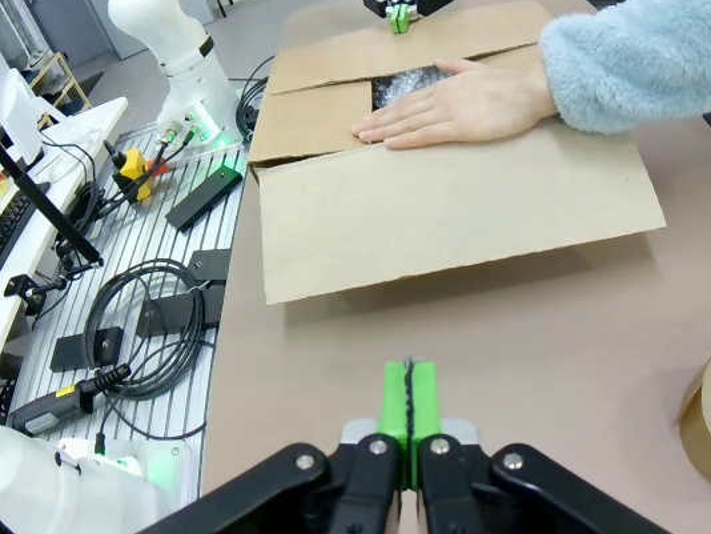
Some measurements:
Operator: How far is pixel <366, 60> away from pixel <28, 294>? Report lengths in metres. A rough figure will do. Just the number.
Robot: 0.71
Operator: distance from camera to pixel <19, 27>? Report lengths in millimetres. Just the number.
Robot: 2548
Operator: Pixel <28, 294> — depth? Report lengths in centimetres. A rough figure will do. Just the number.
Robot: 73
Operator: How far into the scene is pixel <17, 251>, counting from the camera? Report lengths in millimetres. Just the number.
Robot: 810
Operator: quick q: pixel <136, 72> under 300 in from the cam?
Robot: yep
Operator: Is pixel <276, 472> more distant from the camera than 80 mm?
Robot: yep
